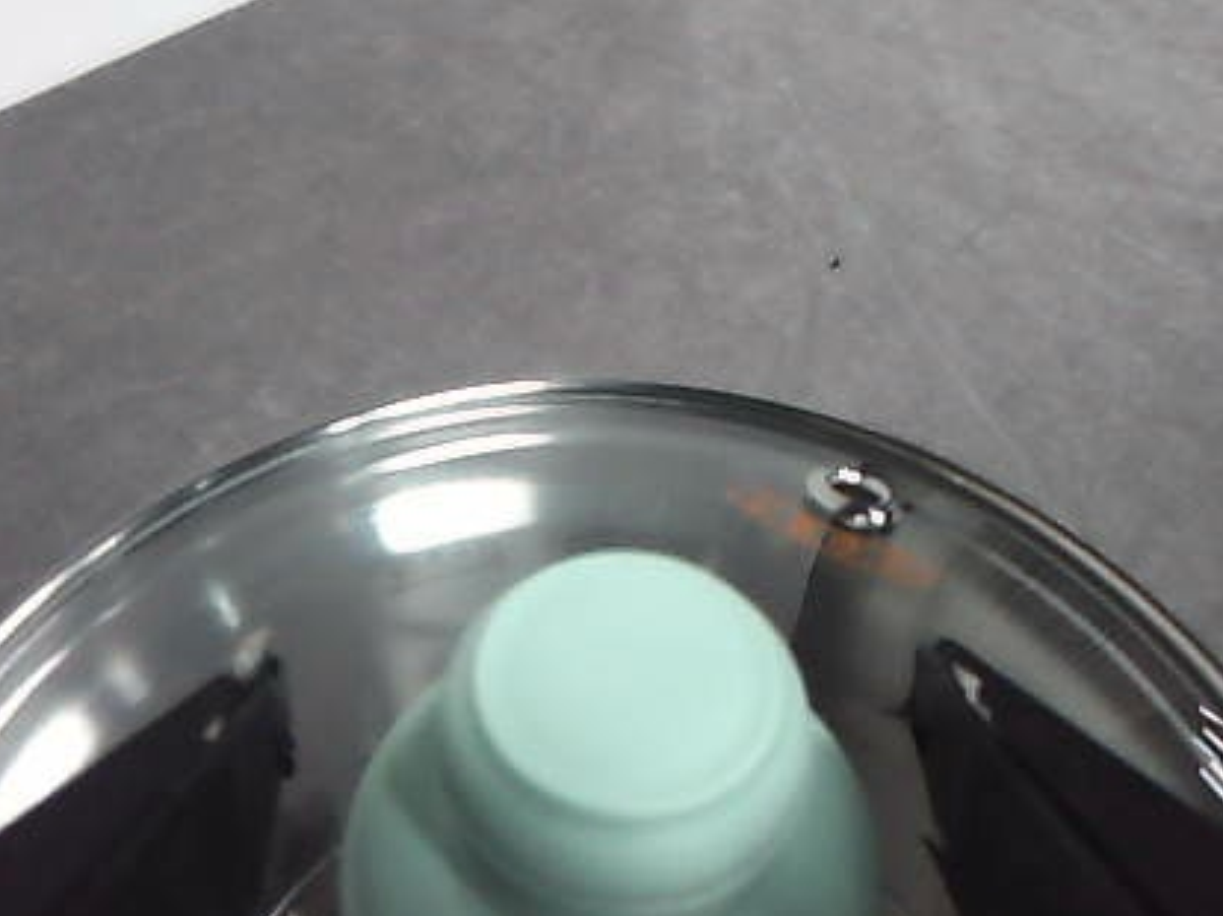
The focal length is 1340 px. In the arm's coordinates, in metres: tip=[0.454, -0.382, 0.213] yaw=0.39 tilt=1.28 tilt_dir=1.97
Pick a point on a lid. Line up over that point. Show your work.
Lid: pixel (358, 542)
Going straight down, the gripper lands at: (618, 689)
Offset right in the picture ≈ -0.035 m
Offset up in the picture ≈ 0.048 m
Picture right, in the arm's axes = (cos(yaw), sin(yaw)) = (cos(0.39), sin(0.39)) = (0.925, 0.380)
Picture up, in the arm's axes = (-sin(yaw), cos(yaw)) = (-0.380, 0.925)
Move = offset right × picture right + offset up × picture up = -0.035 × (0.925, 0.380) + 0.048 × (-0.380, 0.925) = (-0.051, 0.031) m
New position = tip + move = (0.454, -0.382) + (-0.051, 0.031) = (0.403, -0.351) m
Distance to move = √((-0.051)² + 0.031²) = 0.060 m
Lined up to begin with (within 0.02 m)? 0.060 ≥ 0.02, so no
